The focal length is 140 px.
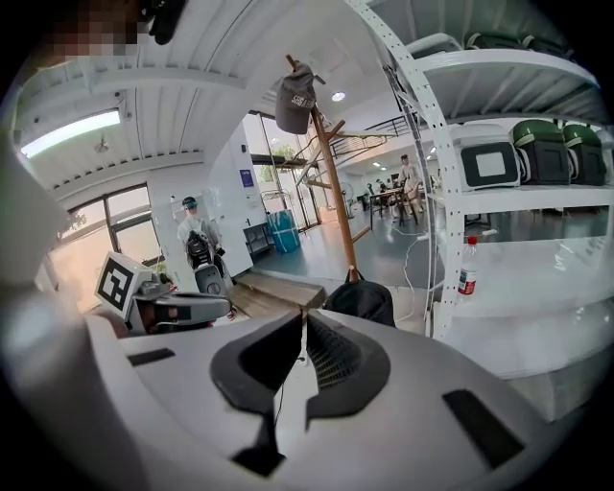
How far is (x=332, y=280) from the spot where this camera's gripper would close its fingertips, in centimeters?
152.7

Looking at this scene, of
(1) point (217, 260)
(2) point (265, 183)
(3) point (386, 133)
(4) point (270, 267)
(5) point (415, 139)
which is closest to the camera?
(3) point (386, 133)

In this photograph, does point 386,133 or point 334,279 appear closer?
point 386,133

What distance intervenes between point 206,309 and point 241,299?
86.21 inches

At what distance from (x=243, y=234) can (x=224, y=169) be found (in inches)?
62.27

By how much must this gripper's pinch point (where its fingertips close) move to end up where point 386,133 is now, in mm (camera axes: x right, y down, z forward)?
(280, -421, 285)

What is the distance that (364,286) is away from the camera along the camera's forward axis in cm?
51.1

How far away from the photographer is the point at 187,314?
135 mm

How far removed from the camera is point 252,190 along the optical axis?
10.960 feet

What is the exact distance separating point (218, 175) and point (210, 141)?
0.763 m

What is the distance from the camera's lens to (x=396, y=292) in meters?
1.107

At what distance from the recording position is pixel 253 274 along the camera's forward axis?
2.567 m

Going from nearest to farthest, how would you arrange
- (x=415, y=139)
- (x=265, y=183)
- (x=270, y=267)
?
(x=415, y=139)
(x=270, y=267)
(x=265, y=183)

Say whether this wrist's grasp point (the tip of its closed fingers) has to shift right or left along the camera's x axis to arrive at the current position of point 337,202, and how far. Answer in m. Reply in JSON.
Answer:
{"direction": "right", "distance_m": 0.116}

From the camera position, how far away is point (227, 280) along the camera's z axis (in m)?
2.449

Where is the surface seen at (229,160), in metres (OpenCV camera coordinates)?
(-1.830, -1.881, 2.899)

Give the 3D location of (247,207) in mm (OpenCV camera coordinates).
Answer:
(-1381, -759, 3163)

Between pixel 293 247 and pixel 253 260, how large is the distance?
91.5 cm

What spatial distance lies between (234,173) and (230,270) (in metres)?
2.225

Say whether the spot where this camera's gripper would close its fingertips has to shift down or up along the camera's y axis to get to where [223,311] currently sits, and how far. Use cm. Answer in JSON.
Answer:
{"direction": "down", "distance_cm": 4.4}

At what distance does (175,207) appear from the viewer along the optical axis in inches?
77.92

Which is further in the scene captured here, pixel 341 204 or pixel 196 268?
pixel 196 268

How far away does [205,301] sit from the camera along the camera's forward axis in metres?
0.155

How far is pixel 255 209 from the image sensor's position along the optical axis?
3329 millimetres

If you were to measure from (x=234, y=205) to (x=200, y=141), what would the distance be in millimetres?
1473

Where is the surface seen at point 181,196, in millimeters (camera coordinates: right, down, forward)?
(-2313, -812, 2088)
